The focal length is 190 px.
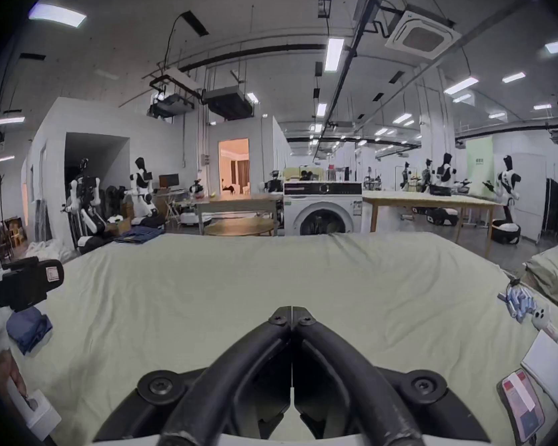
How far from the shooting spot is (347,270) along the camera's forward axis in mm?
565

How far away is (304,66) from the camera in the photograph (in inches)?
212.70

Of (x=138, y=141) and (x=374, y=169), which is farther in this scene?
(x=374, y=169)

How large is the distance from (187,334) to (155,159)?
19.386ft

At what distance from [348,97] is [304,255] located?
30.869ft

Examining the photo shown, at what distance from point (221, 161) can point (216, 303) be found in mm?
7133

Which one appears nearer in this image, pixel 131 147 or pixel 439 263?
pixel 439 263

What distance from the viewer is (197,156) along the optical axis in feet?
18.407

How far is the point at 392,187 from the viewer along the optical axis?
260.23 inches

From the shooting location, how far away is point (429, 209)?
334.3 cm

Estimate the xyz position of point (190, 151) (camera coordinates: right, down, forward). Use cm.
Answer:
(-292.2, -232.5, 555.3)

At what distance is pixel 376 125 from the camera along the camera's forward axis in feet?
22.590

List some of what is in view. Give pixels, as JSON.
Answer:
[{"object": "phone", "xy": [522, 405]}, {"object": "shirt", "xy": [27, 328]}, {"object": "white notebook", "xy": [550, 367]}]

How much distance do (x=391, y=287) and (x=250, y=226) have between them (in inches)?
60.69

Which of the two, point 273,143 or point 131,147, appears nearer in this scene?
point 131,147

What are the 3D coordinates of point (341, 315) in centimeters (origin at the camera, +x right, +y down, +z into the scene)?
(13.3, 20.1, 36.7)

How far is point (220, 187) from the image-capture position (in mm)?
6603

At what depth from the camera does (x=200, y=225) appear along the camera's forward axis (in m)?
1.836
